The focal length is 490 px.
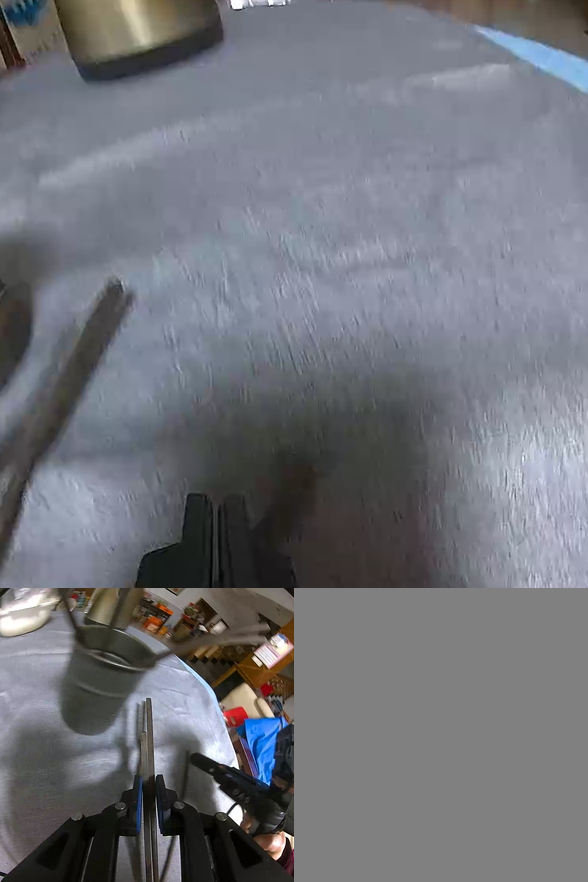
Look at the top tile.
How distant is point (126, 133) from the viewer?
335 mm

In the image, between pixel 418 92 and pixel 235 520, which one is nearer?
pixel 235 520

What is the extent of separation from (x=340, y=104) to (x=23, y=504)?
11.85 inches

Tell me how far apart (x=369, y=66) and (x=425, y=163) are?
155mm

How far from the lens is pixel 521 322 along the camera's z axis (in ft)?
0.577

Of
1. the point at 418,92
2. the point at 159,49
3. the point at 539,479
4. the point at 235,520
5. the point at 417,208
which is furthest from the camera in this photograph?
the point at 159,49

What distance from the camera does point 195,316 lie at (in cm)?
19.8

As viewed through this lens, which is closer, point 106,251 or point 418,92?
point 106,251

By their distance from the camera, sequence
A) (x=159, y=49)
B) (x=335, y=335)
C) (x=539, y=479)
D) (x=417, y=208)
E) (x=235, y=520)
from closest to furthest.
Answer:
1. (x=235, y=520)
2. (x=539, y=479)
3. (x=335, y=335)
4. (x=417, y=208)
5. (x=159, y=49)

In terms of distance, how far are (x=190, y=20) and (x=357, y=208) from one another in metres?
0.315

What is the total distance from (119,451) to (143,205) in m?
0.155

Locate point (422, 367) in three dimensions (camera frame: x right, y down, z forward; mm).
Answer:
(47, 25, 173)

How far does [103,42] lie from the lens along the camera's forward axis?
39.7 cm

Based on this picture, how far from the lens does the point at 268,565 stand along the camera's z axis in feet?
0.270

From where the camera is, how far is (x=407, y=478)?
14.5 centimetres

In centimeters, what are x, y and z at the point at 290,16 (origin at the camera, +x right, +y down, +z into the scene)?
(0.9, -32.2, 50.4)

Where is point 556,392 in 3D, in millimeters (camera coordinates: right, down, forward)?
(92, 30, 150)

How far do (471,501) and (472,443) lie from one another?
0.020 metres

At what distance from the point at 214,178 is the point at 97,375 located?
14.0 cm

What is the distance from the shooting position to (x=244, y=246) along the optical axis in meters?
0.228

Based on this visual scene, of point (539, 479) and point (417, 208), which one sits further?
point (417, 208)

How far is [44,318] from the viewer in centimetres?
20.5

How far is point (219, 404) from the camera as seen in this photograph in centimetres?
16.6
